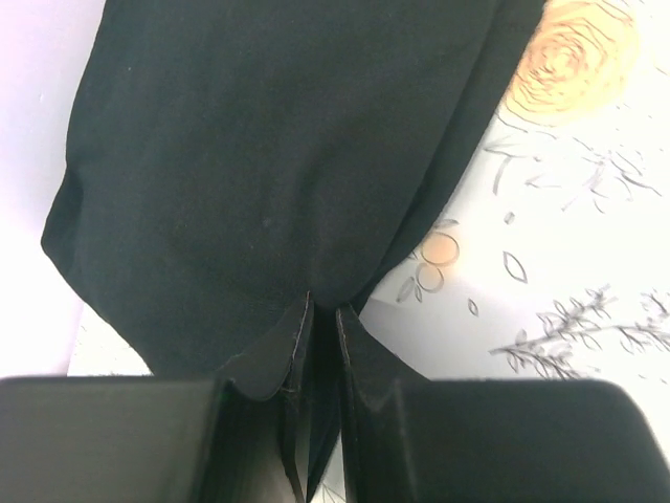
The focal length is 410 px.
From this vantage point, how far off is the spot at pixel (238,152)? 18.8 cm, roughly.
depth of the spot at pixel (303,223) Roughly 16.1 cm from the viewpoint.
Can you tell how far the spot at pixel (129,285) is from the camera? The depth is 22.6 cm.
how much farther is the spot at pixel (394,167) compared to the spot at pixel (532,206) Approximately 2.2 cm.
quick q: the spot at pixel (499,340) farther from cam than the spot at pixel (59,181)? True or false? False
